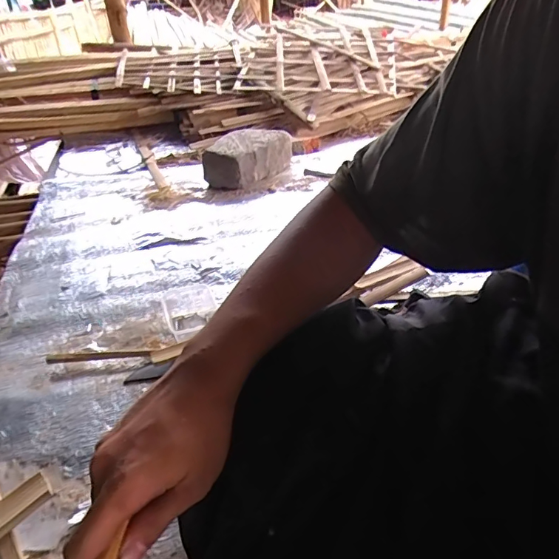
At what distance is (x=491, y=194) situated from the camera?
0.314m

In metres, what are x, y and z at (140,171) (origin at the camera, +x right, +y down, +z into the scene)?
(-0.395, -0.305, 1.298)

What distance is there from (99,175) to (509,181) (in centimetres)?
121.8

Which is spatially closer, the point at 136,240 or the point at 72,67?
the point at 136,240

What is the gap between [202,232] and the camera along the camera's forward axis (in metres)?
0.976

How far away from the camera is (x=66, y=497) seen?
1.656 feet

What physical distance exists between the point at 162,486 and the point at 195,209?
0.842 metres

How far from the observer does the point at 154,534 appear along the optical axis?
28.2cm

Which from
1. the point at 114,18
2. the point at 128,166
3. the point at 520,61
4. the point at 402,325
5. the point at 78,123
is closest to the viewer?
the point at 520,61

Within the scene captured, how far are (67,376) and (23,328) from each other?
153 mm

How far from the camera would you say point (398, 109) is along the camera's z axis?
156.3 cm

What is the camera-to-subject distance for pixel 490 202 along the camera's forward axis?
319 millimetres

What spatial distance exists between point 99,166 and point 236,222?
2.029 ft

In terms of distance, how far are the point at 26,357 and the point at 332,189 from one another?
0.539 m

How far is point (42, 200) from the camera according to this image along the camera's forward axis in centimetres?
115.7

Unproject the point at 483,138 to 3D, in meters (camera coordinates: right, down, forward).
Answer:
(0.135, -0.093, 0.303)

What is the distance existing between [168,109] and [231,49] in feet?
1.305

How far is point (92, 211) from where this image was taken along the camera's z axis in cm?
108.9

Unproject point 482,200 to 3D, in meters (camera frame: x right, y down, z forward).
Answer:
(0.143, -0.056, 0.323)

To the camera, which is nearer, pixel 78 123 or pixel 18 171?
pixel 78 123

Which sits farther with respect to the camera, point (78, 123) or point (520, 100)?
point (78, 123)

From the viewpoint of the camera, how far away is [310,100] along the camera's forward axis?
4.931ft

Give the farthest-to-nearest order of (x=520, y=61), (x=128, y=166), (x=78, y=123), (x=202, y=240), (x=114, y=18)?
(x=114, y=18), (x=78, y=123), (x=128, y=166), (x=202, y=240), (x=520, y=61)
